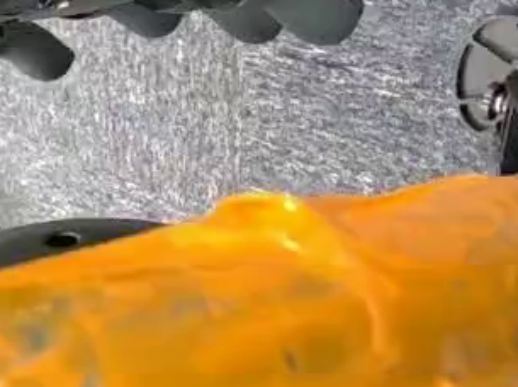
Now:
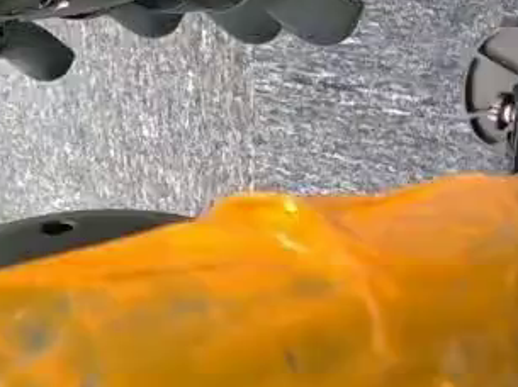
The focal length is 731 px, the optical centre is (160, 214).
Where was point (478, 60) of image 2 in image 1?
[471, 46]
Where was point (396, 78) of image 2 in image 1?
[388, 60]
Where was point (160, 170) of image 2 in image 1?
[145, 139]
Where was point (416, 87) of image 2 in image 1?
[408, 69]
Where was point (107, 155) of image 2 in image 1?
[92, 119]
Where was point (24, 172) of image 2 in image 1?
[7, 132]
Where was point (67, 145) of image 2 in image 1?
[51, 107]
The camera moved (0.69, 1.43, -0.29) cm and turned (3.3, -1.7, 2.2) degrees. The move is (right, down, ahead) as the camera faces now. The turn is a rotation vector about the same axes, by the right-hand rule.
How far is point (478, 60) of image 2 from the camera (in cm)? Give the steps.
Same point in image 1: (471, 46)
Lens distortion: small
With the camera's turn undone = (471, 46) rotated by (-3.3, 1.7, -2.2) degrees = (487, 76)
Disparity in y = 76 − 60 = 16 px
Pixels from centre = 76 − 214 = -138 px
Depth = (focal length × move down − pixels from centre × move ahead) ÷ disparity = (731 × 1.43 − (-138) × (-0.29)) ÷ 16 = (1045.33 − 40.02) ÷ 16 = 1005.31 ÷ 16 = 62.8 cm
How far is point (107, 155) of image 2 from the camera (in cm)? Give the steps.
Same point in image 1: (92, 119)
Lens distortion: small
With the camera's turn undone = (92, 119) rotated by (-3.3, 1.7, -2.2) degrees = (111, 164)
Disparity in y = 164 − 155 = 9 px, too small to triangulate
Depth by eye ≈ 109.6 cm
